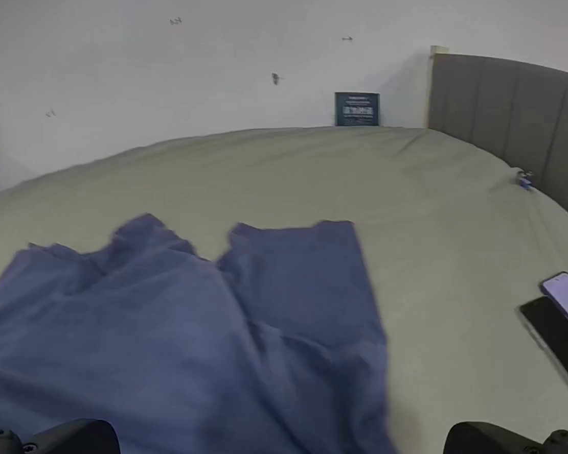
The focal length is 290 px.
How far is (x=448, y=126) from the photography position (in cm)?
85.5

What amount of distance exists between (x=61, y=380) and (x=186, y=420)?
0.15 m

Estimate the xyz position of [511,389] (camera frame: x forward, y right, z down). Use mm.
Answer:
(181, 211, 135)

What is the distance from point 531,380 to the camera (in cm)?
18.3

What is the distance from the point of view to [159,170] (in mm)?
694

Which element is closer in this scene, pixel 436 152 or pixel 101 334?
pixel 101 334

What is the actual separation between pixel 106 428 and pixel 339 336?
0.702 feet

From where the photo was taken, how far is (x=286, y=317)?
0.877 ft

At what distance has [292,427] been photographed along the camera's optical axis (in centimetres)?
17.2

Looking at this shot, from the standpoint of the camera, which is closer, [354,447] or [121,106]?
[354,447]

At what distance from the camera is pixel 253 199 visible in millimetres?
493

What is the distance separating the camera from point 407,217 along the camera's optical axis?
41.6 centimetres

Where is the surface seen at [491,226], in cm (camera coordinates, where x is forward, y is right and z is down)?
(38.4, 32.3, -1.6)

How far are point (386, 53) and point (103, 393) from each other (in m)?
1.27

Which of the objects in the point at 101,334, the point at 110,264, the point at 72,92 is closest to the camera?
the point at 101,334

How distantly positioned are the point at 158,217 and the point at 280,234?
23.0cm

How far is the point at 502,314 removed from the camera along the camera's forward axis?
0.833ft

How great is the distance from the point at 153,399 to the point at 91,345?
4.21 inches

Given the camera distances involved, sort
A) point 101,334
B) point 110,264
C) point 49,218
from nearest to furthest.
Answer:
1. point 101,334
2. point 110,264
3. point 49,218

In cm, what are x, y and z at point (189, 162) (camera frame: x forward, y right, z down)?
(71.5, -23.7, -17.1)

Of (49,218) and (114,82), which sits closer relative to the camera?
(49,218)

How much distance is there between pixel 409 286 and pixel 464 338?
85 millimetres

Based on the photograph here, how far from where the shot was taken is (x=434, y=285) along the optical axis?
0.30 m
